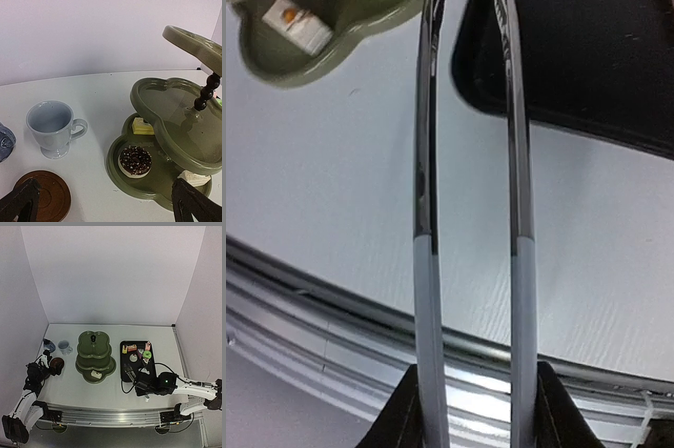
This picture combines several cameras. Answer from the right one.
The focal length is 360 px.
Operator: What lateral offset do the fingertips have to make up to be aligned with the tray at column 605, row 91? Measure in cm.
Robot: The left/right displacement of the tray at column 605, row 91 relative to the tool tip is 10.0 cm right.
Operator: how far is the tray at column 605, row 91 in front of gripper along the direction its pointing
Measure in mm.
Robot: Along where the gripper points, the separation between its tips and the tray at column 605, row 91 is 211 mm.
